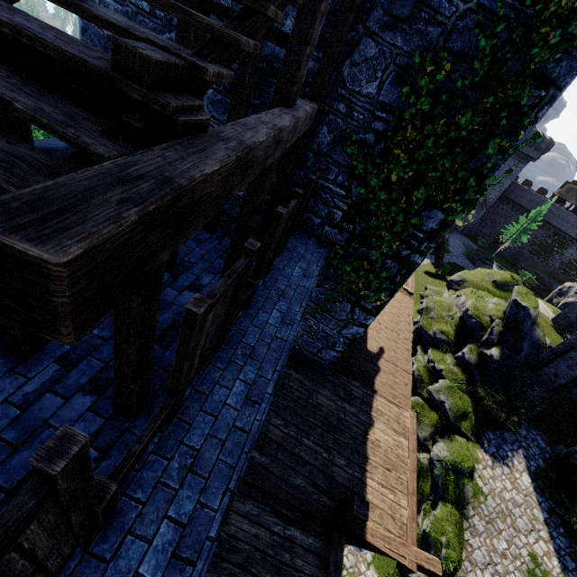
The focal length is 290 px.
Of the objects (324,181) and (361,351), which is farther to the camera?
(361,351)

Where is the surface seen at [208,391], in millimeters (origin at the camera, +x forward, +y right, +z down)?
(3393, -938, 1214)

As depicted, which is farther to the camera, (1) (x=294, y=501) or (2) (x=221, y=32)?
(1) (x=294, y=501)

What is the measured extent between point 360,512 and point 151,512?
198 inches

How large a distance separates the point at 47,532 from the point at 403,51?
7131mm

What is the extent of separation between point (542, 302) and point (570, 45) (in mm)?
33121

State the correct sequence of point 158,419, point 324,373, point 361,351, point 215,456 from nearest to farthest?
point 158,419, point 215,456, point 324,373, point 361,351

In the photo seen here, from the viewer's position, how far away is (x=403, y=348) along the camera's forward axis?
12055mm

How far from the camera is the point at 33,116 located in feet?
4.74

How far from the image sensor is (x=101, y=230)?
849 millimetres

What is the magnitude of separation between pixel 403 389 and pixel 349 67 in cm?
966

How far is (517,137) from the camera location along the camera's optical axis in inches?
197

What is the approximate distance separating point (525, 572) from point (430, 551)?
3.89 metres

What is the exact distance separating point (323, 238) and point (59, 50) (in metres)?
6.05

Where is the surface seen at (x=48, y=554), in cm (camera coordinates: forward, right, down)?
(164, -136, 151)

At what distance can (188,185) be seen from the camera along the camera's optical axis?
1278 millimetres

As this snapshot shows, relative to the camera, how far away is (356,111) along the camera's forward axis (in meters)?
5.64

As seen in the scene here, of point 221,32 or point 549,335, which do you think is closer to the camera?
point 221,32

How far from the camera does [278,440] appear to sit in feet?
23.9

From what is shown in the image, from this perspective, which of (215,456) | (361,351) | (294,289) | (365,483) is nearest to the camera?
(215,456)

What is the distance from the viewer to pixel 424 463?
1345 centimetres

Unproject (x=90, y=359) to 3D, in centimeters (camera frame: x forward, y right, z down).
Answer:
(416, -285, 102)

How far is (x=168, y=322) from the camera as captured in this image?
5.09 metres
